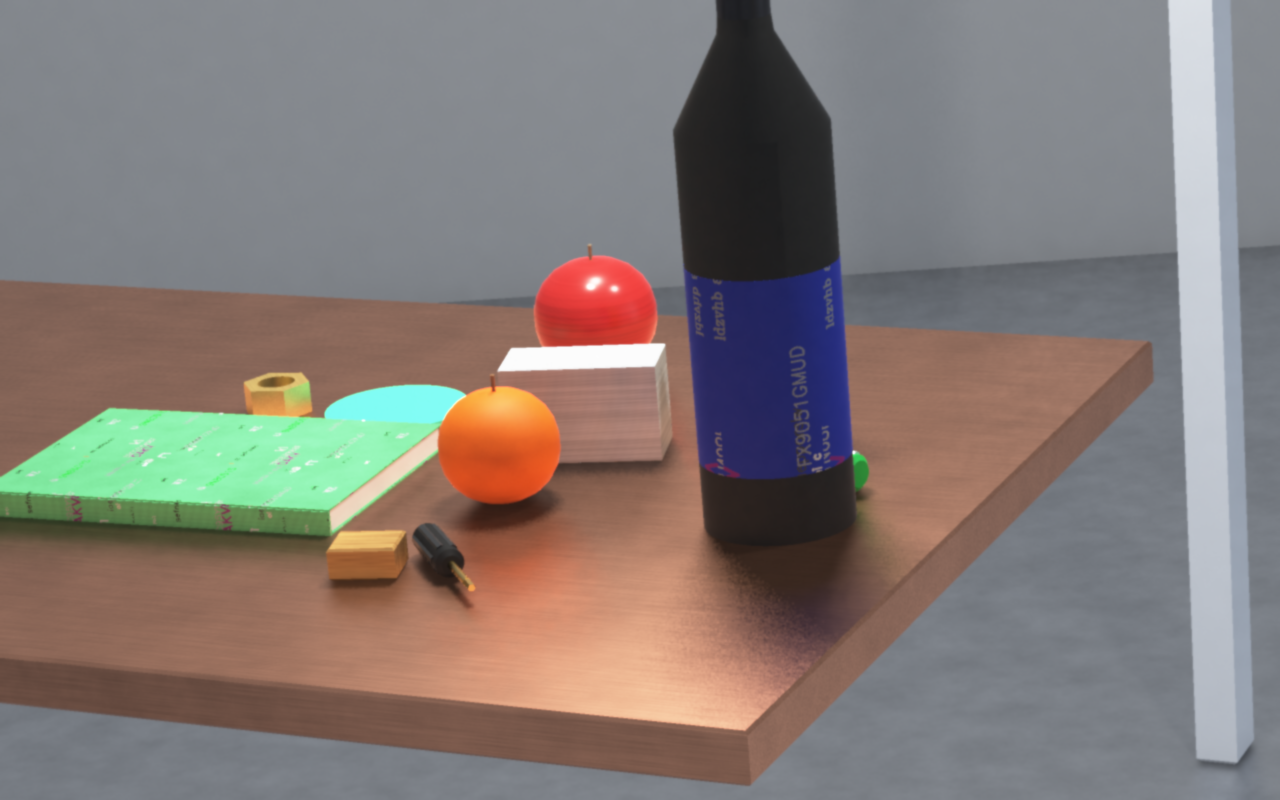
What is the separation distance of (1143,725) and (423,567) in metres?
1.69

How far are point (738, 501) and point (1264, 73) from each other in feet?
10.64

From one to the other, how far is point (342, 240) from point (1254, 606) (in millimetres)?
1790

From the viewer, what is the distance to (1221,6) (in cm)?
334.6

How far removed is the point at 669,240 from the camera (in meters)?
5.28

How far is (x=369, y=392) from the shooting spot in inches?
94.99

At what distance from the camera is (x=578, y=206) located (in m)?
5.27

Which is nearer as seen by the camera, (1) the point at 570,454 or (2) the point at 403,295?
(1) the point at 570,454

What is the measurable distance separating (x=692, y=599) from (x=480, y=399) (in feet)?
0.74

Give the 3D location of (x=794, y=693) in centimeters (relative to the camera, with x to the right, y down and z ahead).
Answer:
(7.8, 14.9, 188.3)

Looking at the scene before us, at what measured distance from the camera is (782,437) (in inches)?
81.29

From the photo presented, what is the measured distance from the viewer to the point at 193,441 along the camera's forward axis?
2.30 metres

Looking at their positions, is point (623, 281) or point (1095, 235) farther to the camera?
point (1095, 235)

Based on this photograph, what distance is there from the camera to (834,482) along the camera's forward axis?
6.846ft

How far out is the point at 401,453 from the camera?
2.25m

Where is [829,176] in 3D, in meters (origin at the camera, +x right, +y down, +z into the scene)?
(0.105, -0.123, 2.047)
